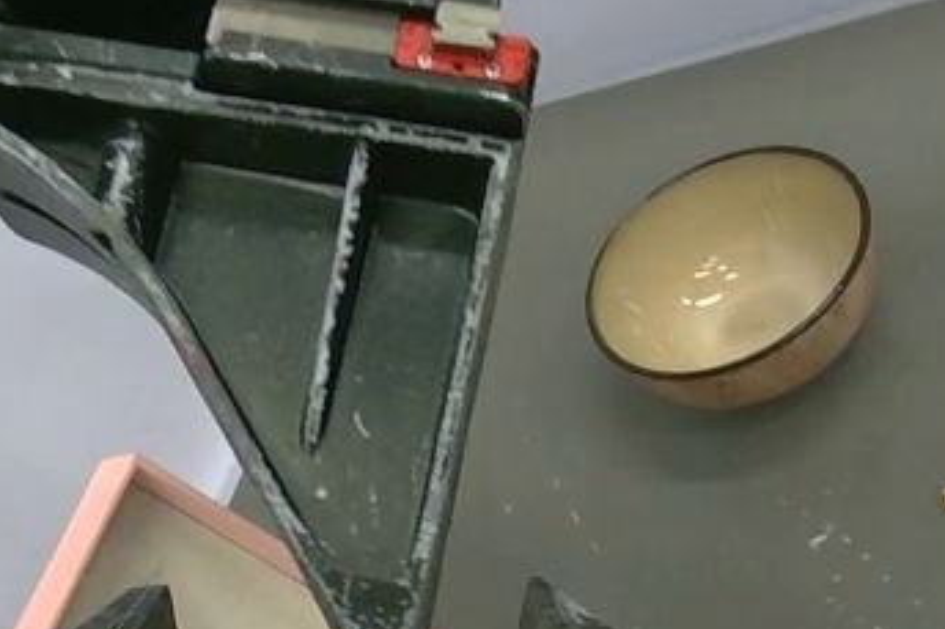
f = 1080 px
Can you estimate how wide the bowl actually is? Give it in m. ~0.123 meters.
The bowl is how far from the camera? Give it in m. ~0.523 meters.
